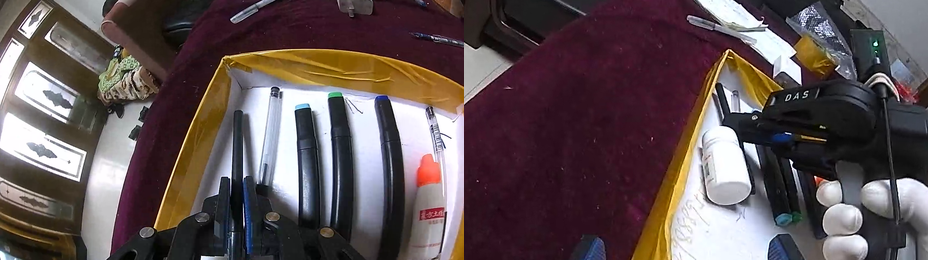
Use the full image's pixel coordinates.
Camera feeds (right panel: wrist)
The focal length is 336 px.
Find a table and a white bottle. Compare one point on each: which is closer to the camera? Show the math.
Table: at (513, 179), depth ≈ 16.5 cm
White bottle: at (725, 161), depth ≈ 24.7 cm
Depths: 16.5 < 24.7
Answer: table
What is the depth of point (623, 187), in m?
0.209
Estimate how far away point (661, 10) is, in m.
0.422
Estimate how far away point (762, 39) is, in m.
0.609
